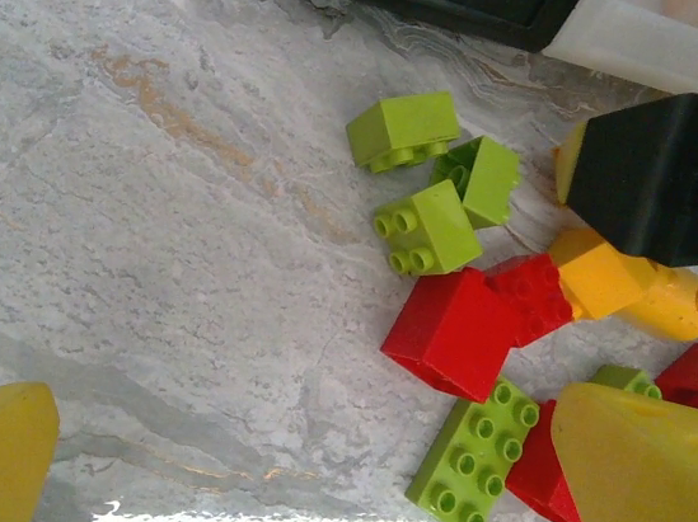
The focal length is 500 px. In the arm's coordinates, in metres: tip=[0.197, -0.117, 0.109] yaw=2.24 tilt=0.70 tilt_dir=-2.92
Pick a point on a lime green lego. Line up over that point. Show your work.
Lime green lego: at (459, 483)
Where the gripper would land: (214, 362)
Gap right in the picture: about 0.098 m
Gap up in the picture: about -0.050 m
Picture right, in the arm's axes = (cos(yaw), sin(yaw)) = (cos(2.24), sin(2.24)) = (-0.620, 0.784)
Picture up, in the arm's axes = (-sin(yaw), cos(yaw)) = (-0.784, -0.620)
Move = gap right * picture right + gap up * picture up = 0.098 * (-0.620, 0.784) + (-0.050) * (-0.784, -0.620) = (-0.022, 0.108) m
New position = tip + move = (0.197, -0.117) + (-0.022, 0.108) = (0.175, -0.009) m
Distance to move = sqrt((-0.022)^2 + 0.108^2) = 0.110 m
Lined up already (within 0.02 m)? 0.110 >= 0.02, so no
